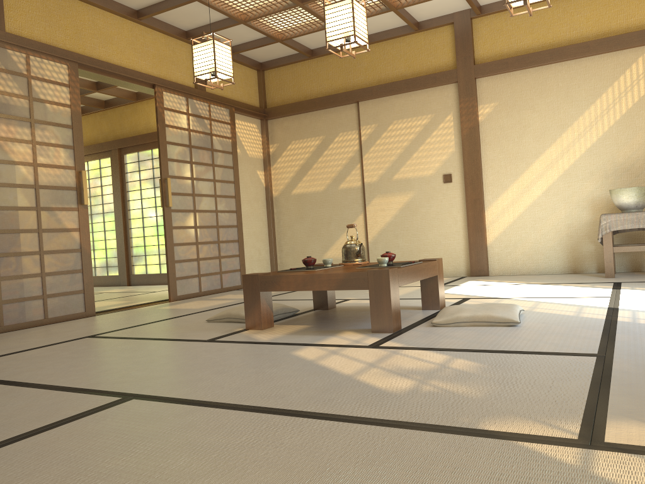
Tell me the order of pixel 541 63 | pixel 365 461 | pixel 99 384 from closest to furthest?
pixel 365 461
pixel 99 384
pixel 541 63

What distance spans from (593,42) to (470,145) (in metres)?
1.55

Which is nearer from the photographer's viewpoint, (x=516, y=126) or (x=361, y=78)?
(x=516, y=126)

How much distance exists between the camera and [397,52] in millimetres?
6731

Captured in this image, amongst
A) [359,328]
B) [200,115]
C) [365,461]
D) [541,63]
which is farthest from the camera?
[200,115]

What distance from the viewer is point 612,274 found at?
16.8ft

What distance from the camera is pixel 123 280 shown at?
9.07m

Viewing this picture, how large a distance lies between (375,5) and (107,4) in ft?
8.90

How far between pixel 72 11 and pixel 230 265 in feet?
10.2

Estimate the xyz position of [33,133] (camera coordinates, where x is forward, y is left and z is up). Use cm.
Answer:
(457, 236, 88)

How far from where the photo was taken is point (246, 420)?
172cm

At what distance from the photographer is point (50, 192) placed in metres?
4.68

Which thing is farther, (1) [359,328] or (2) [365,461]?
(1) [359,328]

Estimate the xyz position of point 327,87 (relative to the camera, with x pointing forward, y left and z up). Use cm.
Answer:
(720, -7, 199)

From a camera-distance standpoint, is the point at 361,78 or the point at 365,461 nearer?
the point at 365,461

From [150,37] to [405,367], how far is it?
5024mm

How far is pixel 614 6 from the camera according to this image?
18.4ft

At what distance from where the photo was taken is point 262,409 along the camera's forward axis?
5.99ft

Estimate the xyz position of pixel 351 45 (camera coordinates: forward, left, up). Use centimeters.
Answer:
(384, -20, 135)

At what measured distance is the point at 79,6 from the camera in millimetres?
5160

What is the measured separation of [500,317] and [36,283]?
3.60 metres

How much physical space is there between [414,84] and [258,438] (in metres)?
5.71

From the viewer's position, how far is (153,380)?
2338mm
